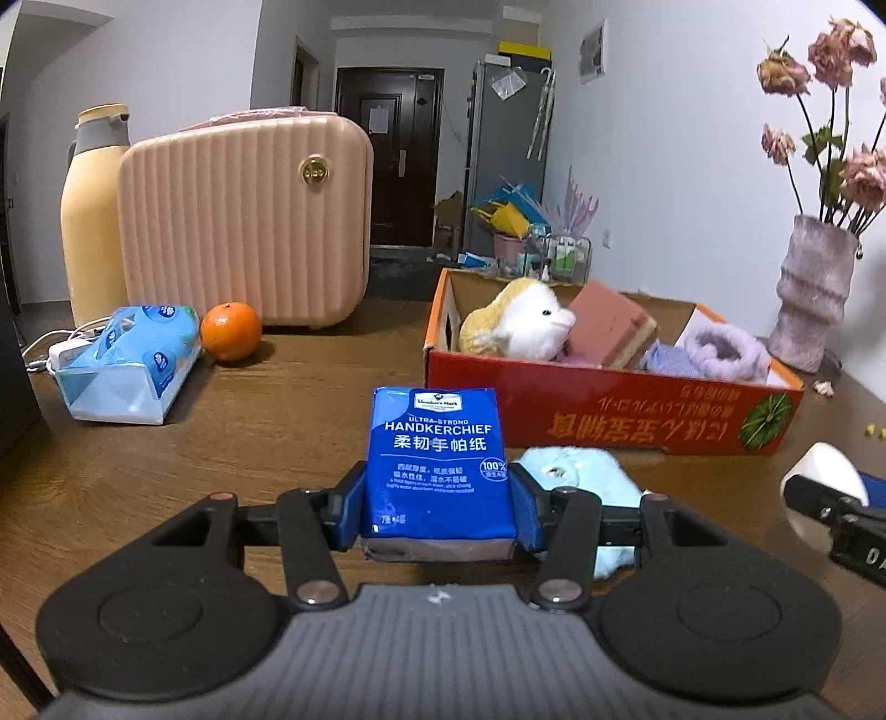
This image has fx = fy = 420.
- Which way, right or left, should the pink case at pixel (222, 218) be shifted to be centred horizontally in the image?
- Right
- Relative to the light blue plush toy, is the pink case at pixel (222, 218) on the left or the right in the image?
- Left
- Fingers open to 0.8 in. Is the blue tissue pack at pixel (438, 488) narrow enough for them? Return a boolean.
- False
